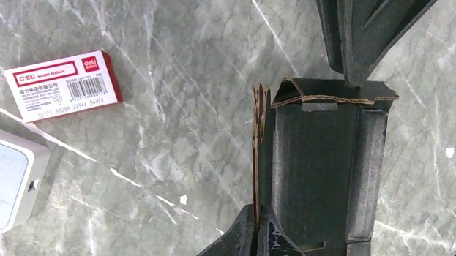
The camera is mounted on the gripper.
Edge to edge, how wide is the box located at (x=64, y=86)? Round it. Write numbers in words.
Four centimetres.
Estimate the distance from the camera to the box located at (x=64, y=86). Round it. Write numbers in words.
Twenty-three centimetres.
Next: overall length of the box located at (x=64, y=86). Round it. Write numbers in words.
Seven centimetres.
